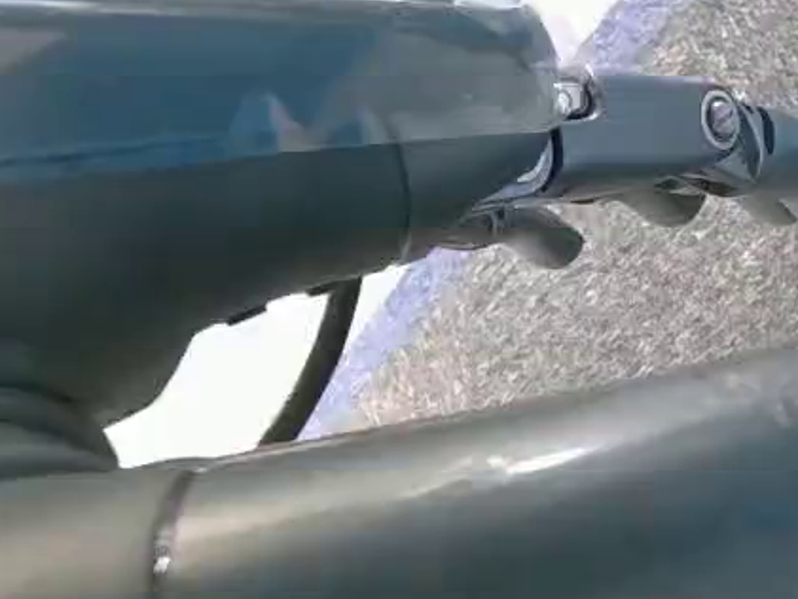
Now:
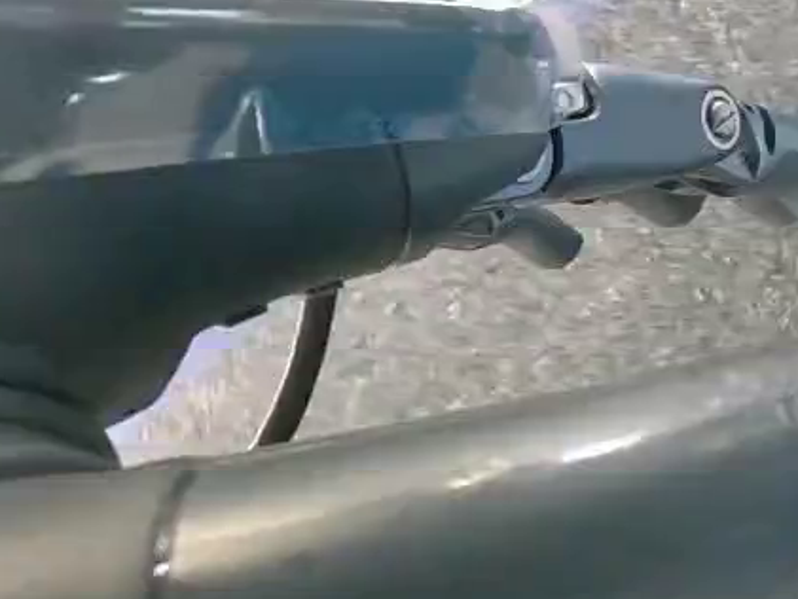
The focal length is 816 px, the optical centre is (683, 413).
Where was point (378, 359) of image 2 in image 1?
[526, 352]
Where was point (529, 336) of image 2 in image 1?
[669, 312]
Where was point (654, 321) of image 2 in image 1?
[795, 280]
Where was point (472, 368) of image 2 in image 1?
[616, 351]
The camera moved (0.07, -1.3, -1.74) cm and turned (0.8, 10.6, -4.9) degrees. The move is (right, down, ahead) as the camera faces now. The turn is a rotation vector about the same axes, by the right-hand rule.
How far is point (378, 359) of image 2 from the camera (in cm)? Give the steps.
In image 1: (526, 352)
Lens distortion: small
Without the rotation = (526, 352) rotated by (-0.8, -10.6, 4.9) degrees = (368, 340)
Disparity in y = 340 - 359 = -19 px
Pixels from centre = 340 - 413 = -73 px
Depth = (focal length * move down - pixels from centre * move ahead) / disparity = (816 * (-1.3) - (-73) * (-1.74)) / (-19) = (-1060.8 - 127.02) / (-19) = -1187.82 / (-19) = 62.5 cm
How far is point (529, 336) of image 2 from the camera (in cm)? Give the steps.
In image 1: (669, 312)
Lens distortion: small
Without the rotation = (669, 312) rotated by (-0.8, -10.6, 4.9) degrees = (525, 314)
Disparity in y = 314 - 336 = -22 px
Pixels from centre = 314 - 413 = -99 px
Depth = (focal length * move down - pixels from centre * move ahead) / disparity = (816 * (-1.3) - (-99) * (-1.74)) / (-22) = (-1060.8 - 172.26) / (-22) = -1233.06 / (-22) = 56.0 cm
